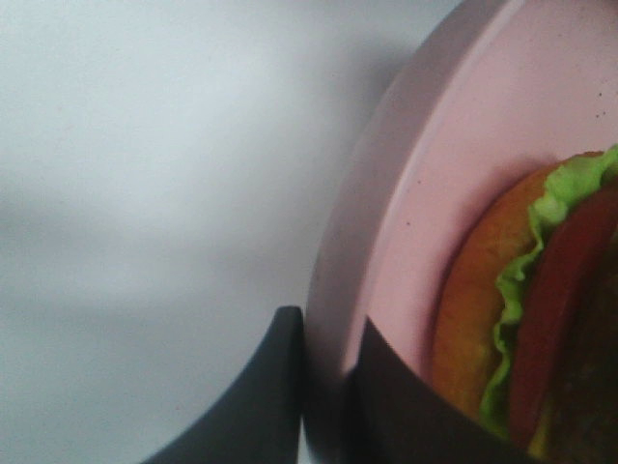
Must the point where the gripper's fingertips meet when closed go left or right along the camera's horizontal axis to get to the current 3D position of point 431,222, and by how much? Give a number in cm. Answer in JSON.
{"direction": "right", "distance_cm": 3.5}

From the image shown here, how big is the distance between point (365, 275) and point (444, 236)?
6.8cm

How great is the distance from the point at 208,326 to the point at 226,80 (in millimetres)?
98

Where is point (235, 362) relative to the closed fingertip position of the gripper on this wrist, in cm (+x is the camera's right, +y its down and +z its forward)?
(-3.3, 3.3, 9.1)

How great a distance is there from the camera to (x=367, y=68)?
0.207 metres

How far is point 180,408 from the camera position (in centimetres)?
20.3

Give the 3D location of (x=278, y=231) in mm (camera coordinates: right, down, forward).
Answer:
(-13, 7, 205)

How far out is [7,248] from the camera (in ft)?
0.495

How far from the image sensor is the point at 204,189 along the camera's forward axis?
0.181m

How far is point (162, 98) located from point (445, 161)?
9.5 cm

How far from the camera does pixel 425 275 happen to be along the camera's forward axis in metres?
0.144

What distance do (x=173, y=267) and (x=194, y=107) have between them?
6.0cm

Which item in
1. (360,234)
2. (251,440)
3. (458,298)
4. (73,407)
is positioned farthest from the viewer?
(73,407)

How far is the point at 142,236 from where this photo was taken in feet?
0.568

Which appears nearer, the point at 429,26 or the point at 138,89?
the point at 138,89

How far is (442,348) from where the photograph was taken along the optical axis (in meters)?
0.139

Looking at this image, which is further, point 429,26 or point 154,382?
point 429,26

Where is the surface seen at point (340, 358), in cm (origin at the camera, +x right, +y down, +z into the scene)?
(0.5, 2.5, 8.6)

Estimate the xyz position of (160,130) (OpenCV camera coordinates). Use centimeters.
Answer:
(-5.1, -2.9, 16.6)

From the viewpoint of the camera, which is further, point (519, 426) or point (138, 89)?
point (138, 89)

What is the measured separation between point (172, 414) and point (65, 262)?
82 mm

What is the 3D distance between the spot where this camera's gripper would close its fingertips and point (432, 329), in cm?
4.6

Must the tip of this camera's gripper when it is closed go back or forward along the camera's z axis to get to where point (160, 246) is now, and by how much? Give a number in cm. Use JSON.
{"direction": "forward", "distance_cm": 5.7}

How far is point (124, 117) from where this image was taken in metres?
0.159

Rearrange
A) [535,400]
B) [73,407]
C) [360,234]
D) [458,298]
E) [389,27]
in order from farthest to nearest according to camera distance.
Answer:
[389,27] → [73,407] → [458,298] → [535,400] → [360,234]

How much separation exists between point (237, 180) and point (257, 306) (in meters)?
0.058

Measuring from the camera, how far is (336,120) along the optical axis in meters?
0.205
